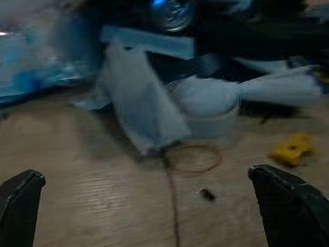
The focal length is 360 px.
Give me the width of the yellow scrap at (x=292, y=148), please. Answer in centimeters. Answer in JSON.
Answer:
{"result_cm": 2.3}
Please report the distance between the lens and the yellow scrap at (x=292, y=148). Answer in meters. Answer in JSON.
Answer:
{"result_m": 0.326}
